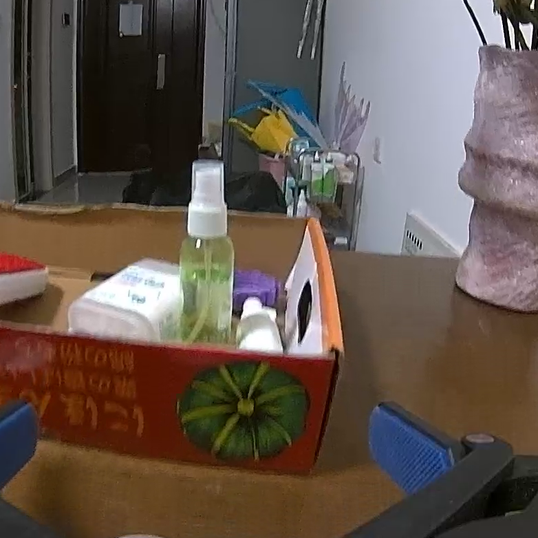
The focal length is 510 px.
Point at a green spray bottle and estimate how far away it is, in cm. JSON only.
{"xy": [206, 263], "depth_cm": 29.1}
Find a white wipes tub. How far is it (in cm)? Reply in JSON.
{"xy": [128, 308], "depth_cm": 30.6}
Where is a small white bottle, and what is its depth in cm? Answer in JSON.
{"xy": [259, 325], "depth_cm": 32.1}
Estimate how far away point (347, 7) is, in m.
2.081
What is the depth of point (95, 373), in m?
0.226
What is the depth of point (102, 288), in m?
0.335
